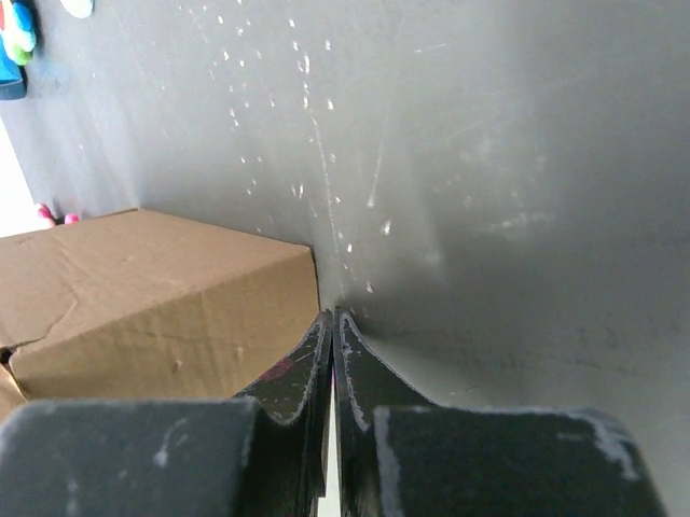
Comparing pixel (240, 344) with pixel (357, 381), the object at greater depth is pixel (240, 344).
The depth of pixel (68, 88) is 32.6 cm.
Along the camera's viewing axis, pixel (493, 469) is 3.1 cm out.
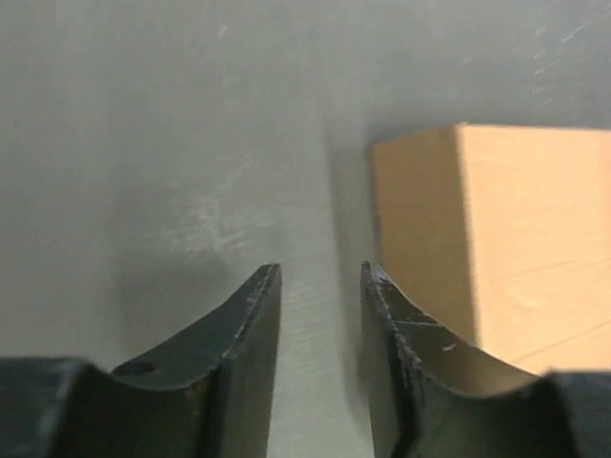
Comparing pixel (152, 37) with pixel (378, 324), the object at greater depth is pixel (152, 37).
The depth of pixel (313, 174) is 19.8 cm.
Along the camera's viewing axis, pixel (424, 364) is 7.6 cm out.
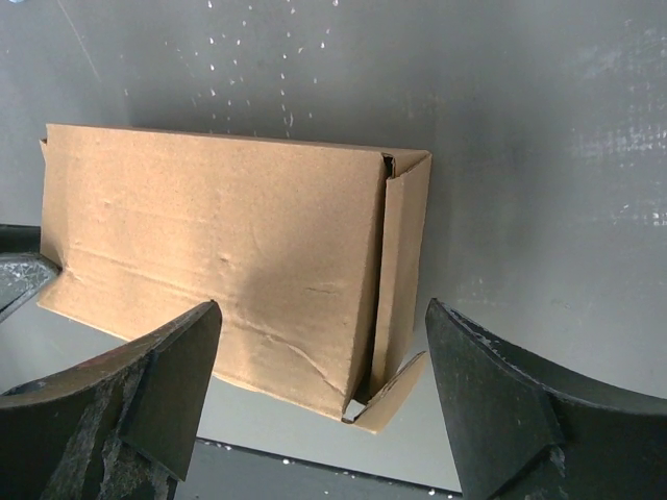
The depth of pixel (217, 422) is 30.5 cm.
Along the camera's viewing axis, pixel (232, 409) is 29.0 cm out.
